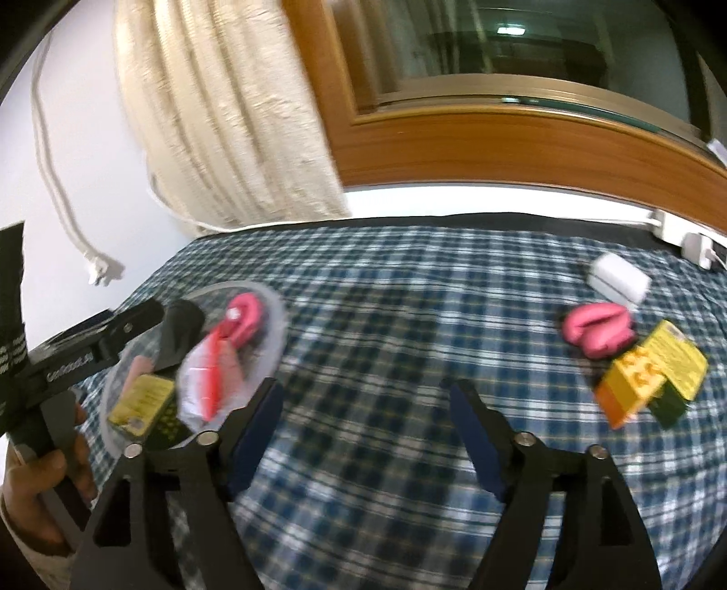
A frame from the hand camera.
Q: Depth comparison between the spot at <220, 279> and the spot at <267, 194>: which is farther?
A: the spot at <267, 194>
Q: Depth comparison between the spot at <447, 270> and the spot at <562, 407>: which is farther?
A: the spot at <447, 270>
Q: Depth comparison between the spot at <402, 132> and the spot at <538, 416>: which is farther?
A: the spot at <402, 132>
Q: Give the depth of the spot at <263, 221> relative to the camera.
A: 512 mm
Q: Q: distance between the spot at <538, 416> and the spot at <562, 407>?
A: 19 mm
